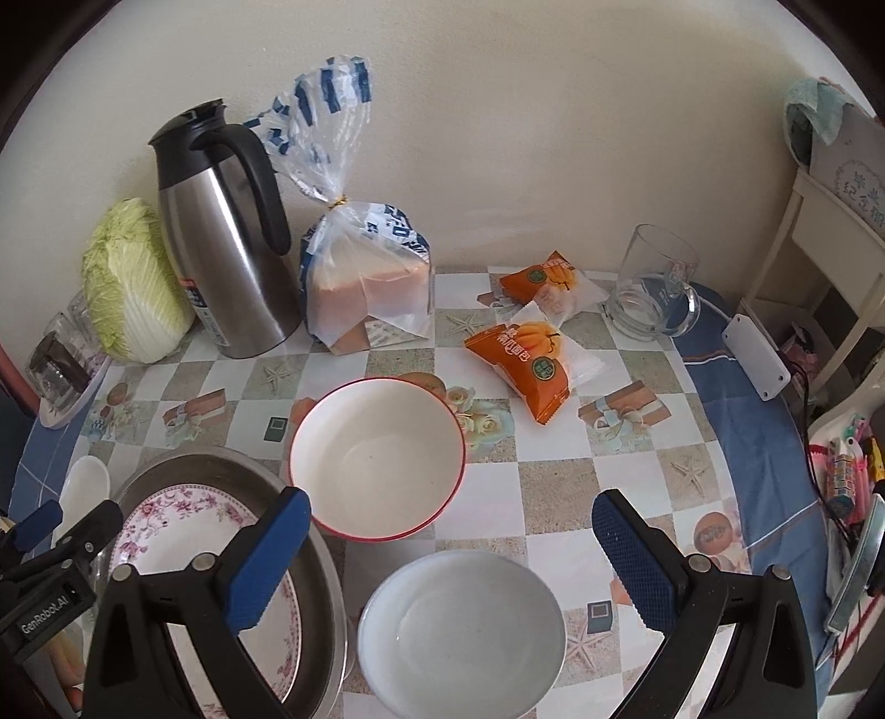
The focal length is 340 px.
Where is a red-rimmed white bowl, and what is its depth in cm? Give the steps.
Location: (379, 455)
Edge pixels: (337, 389), (421, 528)
Span in the image = sqrt((421 - 337)^2 + (528 - 389)^2) = 162 px
True span: about 11.7 cm
Depth = focal length * true span / span in the image = 340 * 11.7 / 162 = 24.6 cm
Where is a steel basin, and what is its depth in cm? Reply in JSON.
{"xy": [219, 468], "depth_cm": 20.4}
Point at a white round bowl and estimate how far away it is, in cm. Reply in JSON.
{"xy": [462, 635], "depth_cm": 17.8}
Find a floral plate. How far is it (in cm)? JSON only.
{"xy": [180, 522], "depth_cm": 18.5}
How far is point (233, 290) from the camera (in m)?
0.27
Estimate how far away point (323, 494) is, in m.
0.23
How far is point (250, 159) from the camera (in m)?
0.18
